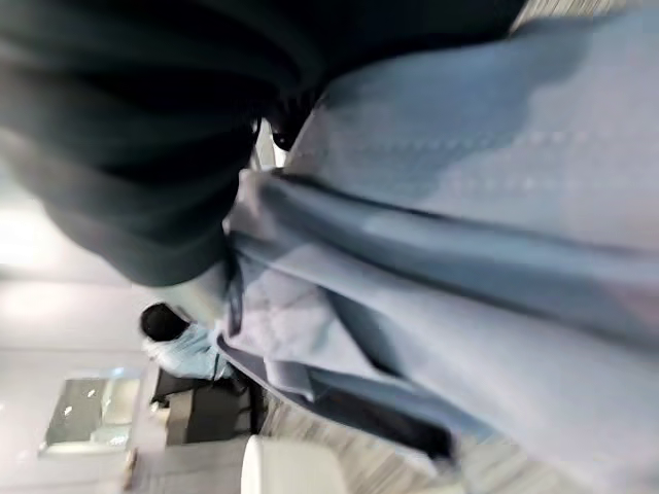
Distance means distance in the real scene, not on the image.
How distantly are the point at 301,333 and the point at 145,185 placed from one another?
0.049 meters

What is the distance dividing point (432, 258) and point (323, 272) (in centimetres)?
2.5

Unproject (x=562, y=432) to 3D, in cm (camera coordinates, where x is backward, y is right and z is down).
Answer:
(-6.5, 5.0, 3.4)

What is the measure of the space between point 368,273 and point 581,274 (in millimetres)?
40

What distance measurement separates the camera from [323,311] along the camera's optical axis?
3.19 inches

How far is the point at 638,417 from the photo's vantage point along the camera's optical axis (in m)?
0.069

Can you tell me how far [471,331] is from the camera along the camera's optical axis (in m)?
0.067

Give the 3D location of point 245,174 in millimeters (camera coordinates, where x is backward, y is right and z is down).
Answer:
(-114, -24, -31)

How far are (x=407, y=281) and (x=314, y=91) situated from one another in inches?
2.65

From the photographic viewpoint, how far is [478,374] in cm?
6.8

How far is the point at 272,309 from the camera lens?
0.089 m

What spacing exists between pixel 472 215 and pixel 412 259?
1.9 centimetres

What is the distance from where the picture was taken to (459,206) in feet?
0.264

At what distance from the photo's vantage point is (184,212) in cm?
7.0

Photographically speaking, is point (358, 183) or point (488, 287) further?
point (358, 183)

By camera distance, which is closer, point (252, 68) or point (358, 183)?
point (252, 68)

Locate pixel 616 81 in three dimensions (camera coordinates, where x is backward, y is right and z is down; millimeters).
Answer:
(-66, 63, -38)

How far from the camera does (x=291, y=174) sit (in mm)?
115

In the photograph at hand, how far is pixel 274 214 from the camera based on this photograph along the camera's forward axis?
0.320 feet
